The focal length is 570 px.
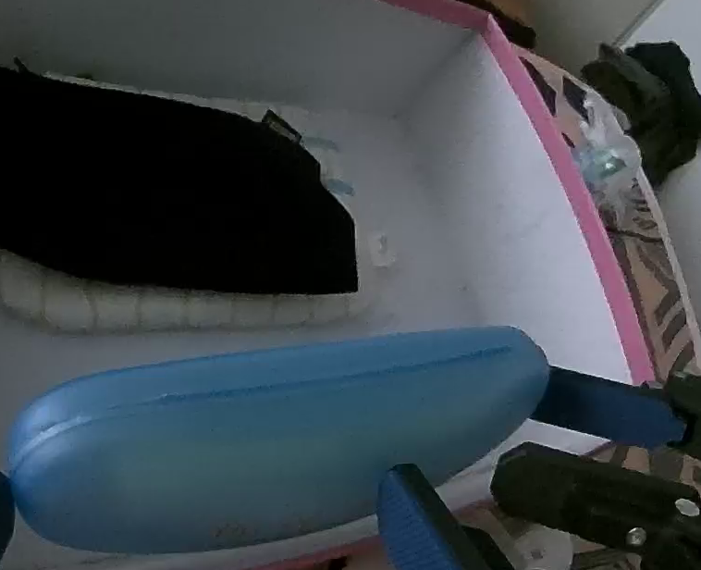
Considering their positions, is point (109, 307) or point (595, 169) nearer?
point (109, 307)

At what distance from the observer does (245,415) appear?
9.8cm

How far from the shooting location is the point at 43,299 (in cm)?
19.4

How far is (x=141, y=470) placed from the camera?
0.293 ft

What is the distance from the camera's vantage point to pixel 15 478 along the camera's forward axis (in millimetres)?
84

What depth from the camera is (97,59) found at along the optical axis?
0.771 feet

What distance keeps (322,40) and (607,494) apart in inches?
9.64

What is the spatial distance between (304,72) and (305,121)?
27mm

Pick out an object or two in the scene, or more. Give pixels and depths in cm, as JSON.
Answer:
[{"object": "black pouch", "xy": [150, 198], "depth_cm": 22.0}]

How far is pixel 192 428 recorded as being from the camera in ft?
0.306

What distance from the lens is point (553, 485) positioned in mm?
116

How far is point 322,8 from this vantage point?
0.255 m

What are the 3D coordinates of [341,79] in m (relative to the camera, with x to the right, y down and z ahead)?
(-0.001, -0.114, 0.307)

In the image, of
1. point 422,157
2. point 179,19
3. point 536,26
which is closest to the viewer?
point 179,19

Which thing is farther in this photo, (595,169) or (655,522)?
(595,169)

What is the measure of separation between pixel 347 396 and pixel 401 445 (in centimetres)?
1.9

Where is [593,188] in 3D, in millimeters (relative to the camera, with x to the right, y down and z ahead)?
(213, -83, 459)

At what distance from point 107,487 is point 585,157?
483mm
